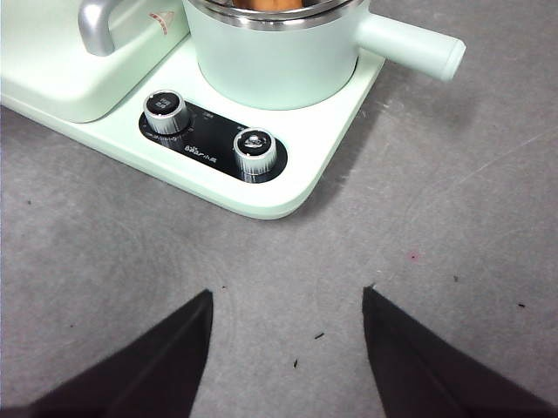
What left-right and up-down translation of the end effector aligns it with the chrome handle, leaving depth alone (m)? Tell me briefly.

You'd go 0.152 meters to the left and 0.101 meters up.

Move the end effector until it points at the mint-green steamer pot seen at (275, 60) — how far in each direction, sideways and vertical (m)? Tell me briefly.

Just 0.008 meters to the left and 0.068 meters up.

Report the distance the chrome handle lies ahead of the fingertips along the gripper's heading. (Unit: m) Tell me briefly.

0.241 meters in the pointing direction.

